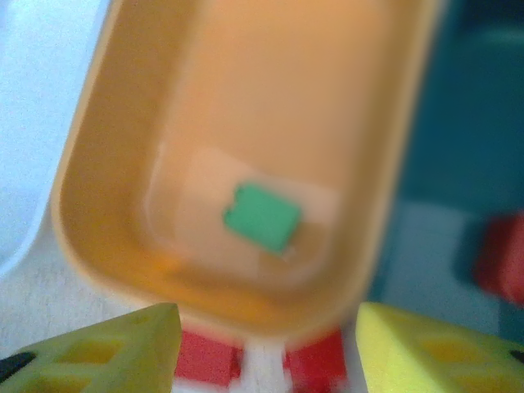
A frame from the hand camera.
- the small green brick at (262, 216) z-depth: 19.2 centimeters
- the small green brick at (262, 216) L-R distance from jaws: 0.2 centimeters left
